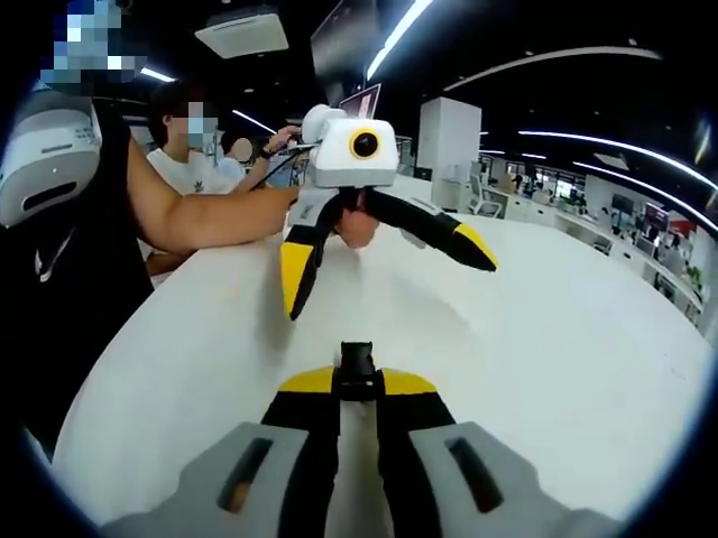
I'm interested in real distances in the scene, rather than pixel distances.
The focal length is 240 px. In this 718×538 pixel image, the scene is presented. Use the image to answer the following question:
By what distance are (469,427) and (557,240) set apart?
773 millimetres

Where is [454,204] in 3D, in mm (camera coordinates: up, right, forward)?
(1198, 1838, 4103)

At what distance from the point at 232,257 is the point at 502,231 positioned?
0.60 metres

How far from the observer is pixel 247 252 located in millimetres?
314

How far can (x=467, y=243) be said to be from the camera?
0.627ft

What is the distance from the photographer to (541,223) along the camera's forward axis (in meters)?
1.96

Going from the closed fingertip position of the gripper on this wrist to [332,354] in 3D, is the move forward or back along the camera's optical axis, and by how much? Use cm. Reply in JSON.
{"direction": "forward", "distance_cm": 2.8}

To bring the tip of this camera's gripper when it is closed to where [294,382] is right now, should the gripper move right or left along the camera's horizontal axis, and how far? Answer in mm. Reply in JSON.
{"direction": "left", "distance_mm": 39}

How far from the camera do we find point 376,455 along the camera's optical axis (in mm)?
89

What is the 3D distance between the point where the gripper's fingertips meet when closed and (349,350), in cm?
2.2

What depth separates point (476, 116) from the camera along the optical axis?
3.81 meters

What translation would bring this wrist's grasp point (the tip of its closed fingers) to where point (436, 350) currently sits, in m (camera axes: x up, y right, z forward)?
(-0.006, 0.048, 0.035)

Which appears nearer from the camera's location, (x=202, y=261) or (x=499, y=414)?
(x=499, y=414)

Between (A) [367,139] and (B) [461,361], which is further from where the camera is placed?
(A) [367,139]

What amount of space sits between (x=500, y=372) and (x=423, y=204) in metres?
0.17

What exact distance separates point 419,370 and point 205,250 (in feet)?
1.12

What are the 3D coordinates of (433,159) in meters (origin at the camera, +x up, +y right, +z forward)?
(2.212, 1.550, 4.307)

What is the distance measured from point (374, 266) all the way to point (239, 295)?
0.529 ft

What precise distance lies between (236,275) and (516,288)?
0.35 meters

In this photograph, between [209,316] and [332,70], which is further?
[332,70]

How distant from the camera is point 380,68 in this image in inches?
123.91

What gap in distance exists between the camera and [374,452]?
0.300ft

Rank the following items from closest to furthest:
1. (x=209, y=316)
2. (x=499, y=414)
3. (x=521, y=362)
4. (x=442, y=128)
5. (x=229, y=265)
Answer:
(x=499, y=414) < (x=521, y=362) < (x=209, y=316) < (x=229, y=265) < (x=442, y=128)

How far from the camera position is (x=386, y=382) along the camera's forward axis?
0.325ft

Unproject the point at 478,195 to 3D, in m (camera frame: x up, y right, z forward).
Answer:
(1.042, 1.740, 2.984)

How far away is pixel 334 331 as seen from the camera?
0.590 feet

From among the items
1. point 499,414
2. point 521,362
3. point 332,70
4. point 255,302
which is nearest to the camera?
point 499,414
